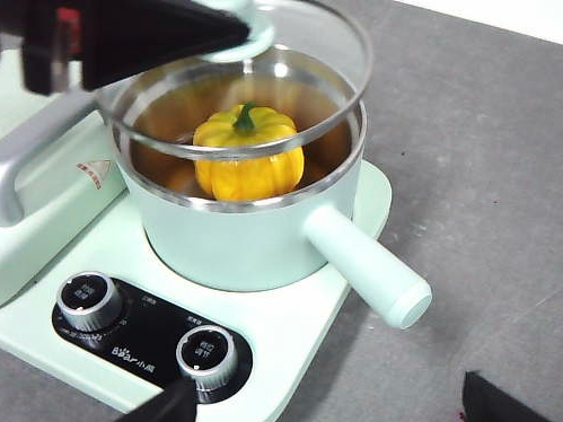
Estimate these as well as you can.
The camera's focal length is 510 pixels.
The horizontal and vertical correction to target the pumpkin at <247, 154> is 46 mm to the left and 29 mm up.
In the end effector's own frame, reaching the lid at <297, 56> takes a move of 21 mm to the left, 81 mm up and 268 mm forward.
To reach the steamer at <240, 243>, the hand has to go left.
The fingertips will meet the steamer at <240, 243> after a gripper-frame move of 52 mm to the left, 22 mm down and 180 mm forward.
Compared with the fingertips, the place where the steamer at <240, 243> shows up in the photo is higher.
